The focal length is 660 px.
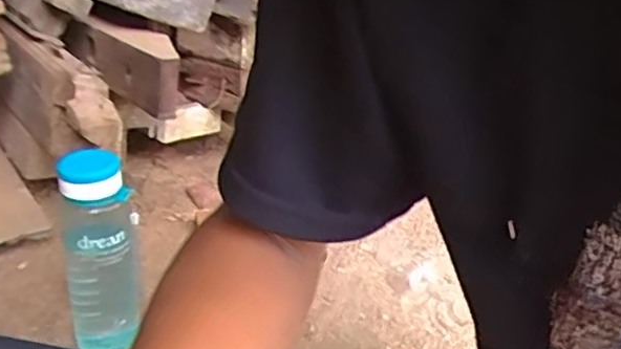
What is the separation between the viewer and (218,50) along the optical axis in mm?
1081

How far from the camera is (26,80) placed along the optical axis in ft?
2.912

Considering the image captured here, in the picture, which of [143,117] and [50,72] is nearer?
[50,72]

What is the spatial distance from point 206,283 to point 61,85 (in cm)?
59.9

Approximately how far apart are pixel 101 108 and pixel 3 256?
11.00 inches

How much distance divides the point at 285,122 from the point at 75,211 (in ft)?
2.327

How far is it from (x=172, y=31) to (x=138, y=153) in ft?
0.834

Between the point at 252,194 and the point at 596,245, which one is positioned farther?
the point at 252,194

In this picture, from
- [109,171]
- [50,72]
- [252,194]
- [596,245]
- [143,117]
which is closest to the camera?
[596,245]

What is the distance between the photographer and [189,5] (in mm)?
893

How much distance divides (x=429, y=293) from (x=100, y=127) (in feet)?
1.657

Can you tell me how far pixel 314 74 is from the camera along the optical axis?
0.288 meters

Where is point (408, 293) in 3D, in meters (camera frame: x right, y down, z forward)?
(0.142, 0.173, 0.960)

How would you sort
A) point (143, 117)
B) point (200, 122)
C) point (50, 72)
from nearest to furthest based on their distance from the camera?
point (50, 72), point (143, 117), point (200, 122)

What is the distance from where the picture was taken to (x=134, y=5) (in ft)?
2.771

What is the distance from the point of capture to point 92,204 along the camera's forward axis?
69.0 centimetres

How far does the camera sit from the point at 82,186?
66.9cm

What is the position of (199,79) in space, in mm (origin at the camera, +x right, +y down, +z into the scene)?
(-184, -159, 1097)

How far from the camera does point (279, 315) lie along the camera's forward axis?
316mm

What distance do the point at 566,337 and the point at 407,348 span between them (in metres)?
0.635

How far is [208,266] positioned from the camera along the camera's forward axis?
301 mm

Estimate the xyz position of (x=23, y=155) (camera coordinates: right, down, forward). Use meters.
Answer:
(-0.417, -0.027, 0.950)

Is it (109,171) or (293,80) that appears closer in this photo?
(293,80)
